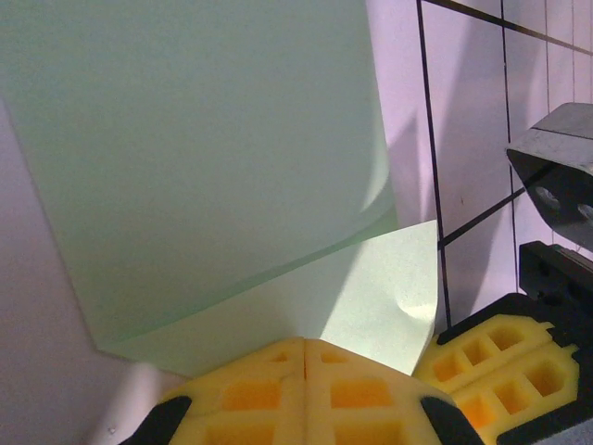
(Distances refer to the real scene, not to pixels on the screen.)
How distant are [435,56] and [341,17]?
0.061 m

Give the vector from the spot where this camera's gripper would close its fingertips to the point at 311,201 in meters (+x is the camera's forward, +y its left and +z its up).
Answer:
(0.008, -0.003, 0.041)

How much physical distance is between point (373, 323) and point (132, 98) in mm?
89

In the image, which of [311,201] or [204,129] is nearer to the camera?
[204,129]

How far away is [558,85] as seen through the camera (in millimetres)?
301

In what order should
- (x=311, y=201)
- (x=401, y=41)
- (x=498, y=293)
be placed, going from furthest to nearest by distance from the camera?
(x=498, y=293) → (x=401, y=41) → (x=311, y=201)

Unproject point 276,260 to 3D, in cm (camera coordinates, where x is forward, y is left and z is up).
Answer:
(9.4, 0.5, -0.9)

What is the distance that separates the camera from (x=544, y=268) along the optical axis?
0.500 feet

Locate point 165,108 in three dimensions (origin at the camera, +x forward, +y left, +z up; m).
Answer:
(0.072, 0.026, 0.023)

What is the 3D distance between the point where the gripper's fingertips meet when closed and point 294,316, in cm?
1.1

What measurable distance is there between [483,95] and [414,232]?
11.0 centimetres

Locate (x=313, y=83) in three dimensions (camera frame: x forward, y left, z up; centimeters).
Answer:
(10.1, -0.5, 3.9)

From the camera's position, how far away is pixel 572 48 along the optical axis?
0.335m

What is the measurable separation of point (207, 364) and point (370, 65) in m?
0.101

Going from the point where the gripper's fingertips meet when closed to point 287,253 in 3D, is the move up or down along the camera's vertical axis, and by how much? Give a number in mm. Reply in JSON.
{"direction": "up", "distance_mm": 27}

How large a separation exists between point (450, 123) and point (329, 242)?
94 mm

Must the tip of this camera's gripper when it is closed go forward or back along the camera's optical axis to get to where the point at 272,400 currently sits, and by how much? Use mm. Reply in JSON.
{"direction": "back", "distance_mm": 21}

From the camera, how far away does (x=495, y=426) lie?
10.9 cm

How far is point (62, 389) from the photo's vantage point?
0.061 m

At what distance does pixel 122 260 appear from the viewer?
0.222 ft

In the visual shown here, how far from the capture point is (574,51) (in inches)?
13.44

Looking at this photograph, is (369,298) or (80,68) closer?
(80,68)

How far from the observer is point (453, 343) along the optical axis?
140 mm

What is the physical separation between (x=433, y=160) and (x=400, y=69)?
40mm

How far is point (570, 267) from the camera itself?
141mm

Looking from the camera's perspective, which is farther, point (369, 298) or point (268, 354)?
point (369, 298)

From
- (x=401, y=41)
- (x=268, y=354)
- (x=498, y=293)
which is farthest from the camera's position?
(x=498, y=293)
